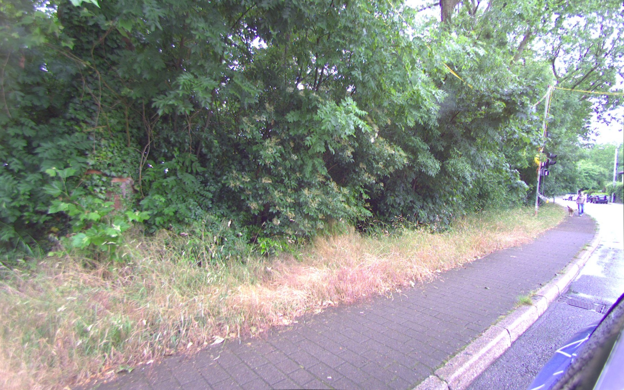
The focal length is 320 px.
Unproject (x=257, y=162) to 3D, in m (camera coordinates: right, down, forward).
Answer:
(-0.75, -0.41, 4.82)

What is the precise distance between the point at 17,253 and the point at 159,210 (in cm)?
142

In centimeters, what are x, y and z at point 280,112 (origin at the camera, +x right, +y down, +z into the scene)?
(-41, -112, 480)

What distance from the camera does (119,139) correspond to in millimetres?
4019

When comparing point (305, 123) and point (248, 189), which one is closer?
point (305, 123)

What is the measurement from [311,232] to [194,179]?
2095 mm

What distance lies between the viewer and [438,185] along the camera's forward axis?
8706mm

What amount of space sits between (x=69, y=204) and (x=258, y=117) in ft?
7.68

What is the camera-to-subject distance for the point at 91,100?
3.85 meters

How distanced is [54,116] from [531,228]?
12.0m

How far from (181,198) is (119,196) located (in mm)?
724

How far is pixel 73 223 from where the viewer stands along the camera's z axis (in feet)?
11.3

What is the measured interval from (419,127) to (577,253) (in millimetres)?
4337

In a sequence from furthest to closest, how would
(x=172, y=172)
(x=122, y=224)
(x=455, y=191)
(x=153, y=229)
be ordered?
(x=455, y=191)
(x=172, y=172)
(x=153, y=229)
(x=122, y=224)

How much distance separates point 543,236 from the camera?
960 cm

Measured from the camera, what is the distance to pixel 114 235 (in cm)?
357

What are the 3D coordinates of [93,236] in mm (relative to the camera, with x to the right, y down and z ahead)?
(-2058, 421, 3094)

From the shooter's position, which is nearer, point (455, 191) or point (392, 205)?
point (392, 205)

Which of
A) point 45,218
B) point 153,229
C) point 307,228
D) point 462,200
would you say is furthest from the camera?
point 462,200

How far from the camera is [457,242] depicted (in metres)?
7.26

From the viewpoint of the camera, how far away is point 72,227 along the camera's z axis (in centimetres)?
346

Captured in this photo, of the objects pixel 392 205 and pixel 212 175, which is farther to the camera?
pixel 392 205

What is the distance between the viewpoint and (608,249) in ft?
29.3
